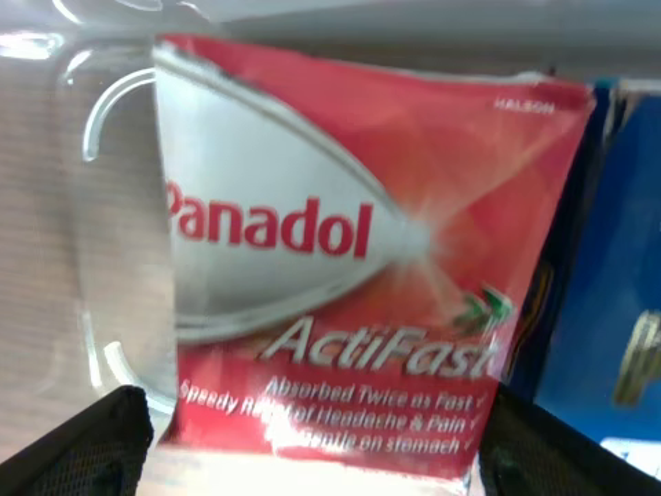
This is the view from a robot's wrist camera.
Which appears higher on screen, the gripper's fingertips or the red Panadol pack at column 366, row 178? the red Panadol pack at column 366, row 178
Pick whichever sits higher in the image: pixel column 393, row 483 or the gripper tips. the gripper tips
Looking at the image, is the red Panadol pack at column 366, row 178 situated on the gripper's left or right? right
